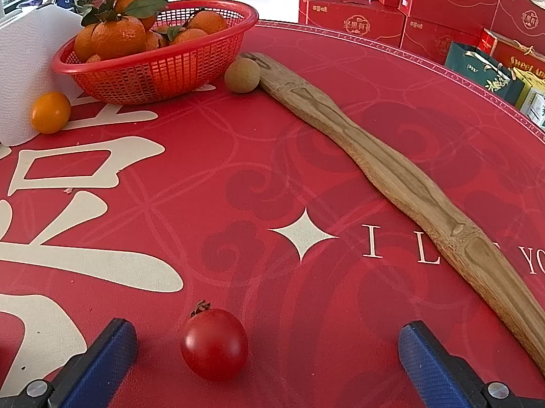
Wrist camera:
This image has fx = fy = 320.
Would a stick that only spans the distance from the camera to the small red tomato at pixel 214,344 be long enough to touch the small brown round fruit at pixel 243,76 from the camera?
no
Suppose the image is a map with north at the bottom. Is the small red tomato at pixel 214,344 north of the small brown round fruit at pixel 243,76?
yes
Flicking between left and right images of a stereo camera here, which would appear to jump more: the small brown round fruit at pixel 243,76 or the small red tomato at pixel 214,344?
the small red tomato
